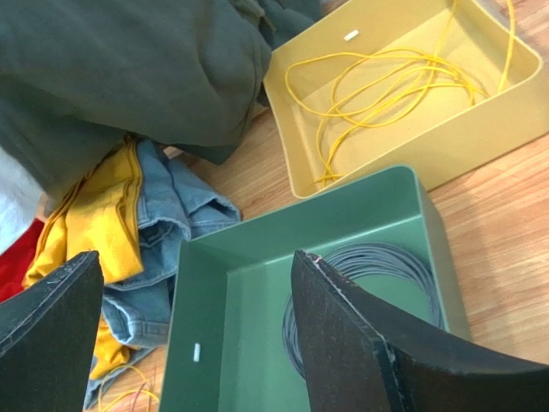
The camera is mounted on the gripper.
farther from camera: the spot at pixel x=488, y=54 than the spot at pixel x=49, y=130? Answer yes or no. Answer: Yes.
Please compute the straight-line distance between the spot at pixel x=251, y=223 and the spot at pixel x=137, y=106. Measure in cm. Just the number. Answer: 13
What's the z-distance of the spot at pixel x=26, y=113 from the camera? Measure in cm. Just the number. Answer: 32
